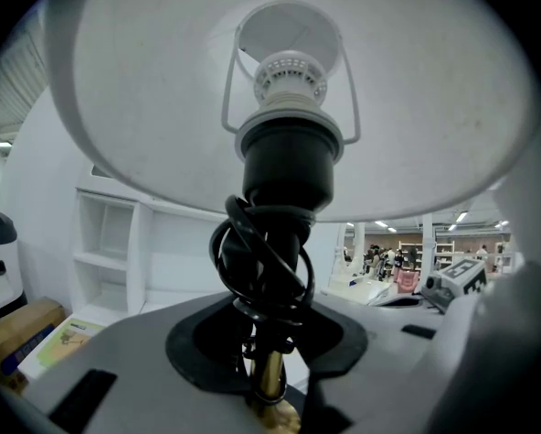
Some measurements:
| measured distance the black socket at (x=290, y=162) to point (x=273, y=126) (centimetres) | 3.0 |
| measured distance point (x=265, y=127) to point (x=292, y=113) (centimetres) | 2.1 |
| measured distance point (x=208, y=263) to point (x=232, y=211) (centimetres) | 77.4 |
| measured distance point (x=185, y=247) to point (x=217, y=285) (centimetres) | 28.8 |
